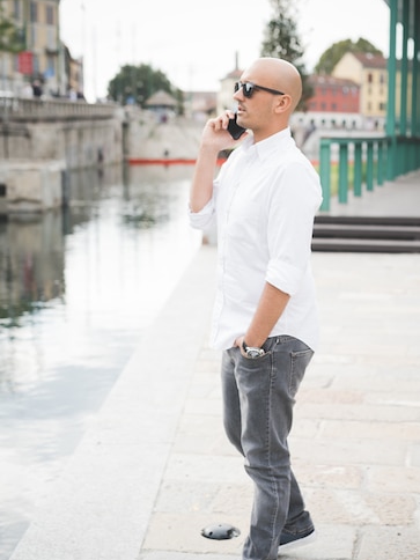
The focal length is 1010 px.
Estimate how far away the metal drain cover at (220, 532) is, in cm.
384.2
